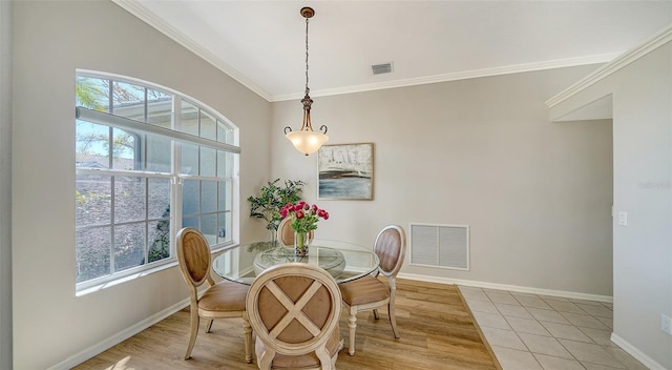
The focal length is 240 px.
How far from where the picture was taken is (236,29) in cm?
243

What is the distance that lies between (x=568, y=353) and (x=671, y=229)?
1.20m

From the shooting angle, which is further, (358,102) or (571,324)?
(358,102)

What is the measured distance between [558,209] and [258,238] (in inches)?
167

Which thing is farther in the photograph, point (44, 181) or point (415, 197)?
point (415, 197)

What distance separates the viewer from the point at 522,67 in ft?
10.1

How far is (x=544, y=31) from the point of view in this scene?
2418 mm

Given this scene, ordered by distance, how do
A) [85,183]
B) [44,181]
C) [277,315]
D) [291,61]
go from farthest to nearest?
[291,61], [85,183], [44,181], [277,315]

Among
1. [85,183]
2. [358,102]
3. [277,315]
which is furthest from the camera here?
[358,102]

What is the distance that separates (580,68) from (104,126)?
203 inches

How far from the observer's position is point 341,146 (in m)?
3.86

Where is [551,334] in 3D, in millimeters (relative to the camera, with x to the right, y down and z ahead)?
(1999, 1386, 2205)

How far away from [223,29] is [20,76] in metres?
1.54

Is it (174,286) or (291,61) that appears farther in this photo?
(291,61)

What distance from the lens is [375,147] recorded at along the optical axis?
3.74 m

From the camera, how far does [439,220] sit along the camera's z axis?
3.45m

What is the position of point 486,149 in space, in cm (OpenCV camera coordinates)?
(207, -48, 326)

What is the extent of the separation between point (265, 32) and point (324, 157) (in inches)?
76.2

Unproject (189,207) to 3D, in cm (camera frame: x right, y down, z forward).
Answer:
(-175, 27, 284)

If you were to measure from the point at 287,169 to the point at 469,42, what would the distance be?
10.2 feet

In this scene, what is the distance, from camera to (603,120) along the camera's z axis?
287 centimetres

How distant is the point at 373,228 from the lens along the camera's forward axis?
3713 millimetres

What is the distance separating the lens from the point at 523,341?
211cm
